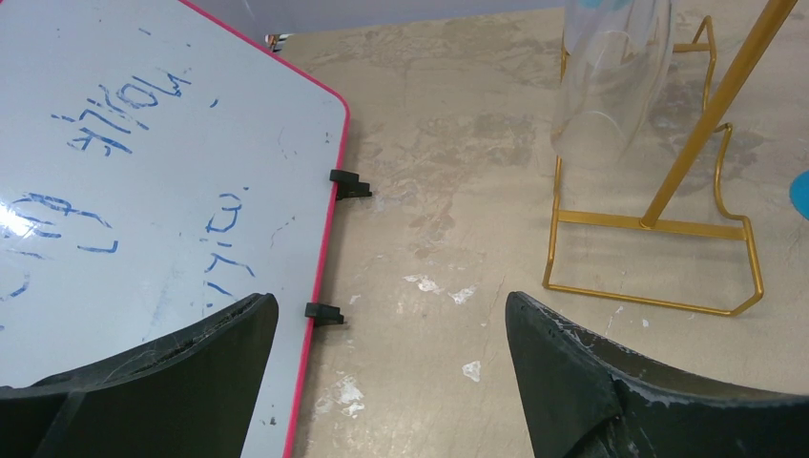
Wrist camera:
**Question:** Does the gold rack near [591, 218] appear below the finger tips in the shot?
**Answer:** No.

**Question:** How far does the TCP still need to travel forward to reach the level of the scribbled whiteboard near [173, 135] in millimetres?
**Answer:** About 217 mm, forward only.

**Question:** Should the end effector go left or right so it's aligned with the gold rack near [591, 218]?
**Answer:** Right for the gold rack near [591, 218].

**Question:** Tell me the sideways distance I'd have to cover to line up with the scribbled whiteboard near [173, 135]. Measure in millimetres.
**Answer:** Close to 196 mm to the left.

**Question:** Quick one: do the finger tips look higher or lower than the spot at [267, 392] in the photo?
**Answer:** In the photo, the finger tips appear higher than the spot at [267, 392].

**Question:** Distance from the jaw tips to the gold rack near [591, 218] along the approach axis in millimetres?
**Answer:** 164 mm or so.

